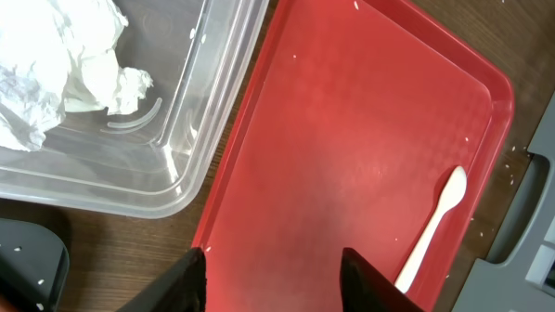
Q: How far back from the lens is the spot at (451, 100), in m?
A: 0.316 m
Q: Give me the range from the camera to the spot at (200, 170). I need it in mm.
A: 125 mm
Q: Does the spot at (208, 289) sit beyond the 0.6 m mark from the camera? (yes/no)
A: no
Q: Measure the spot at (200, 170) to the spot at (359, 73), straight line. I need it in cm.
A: 19.3 cm
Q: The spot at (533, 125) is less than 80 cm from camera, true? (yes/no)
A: yes
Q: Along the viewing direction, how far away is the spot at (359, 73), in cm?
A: 26.6 cm
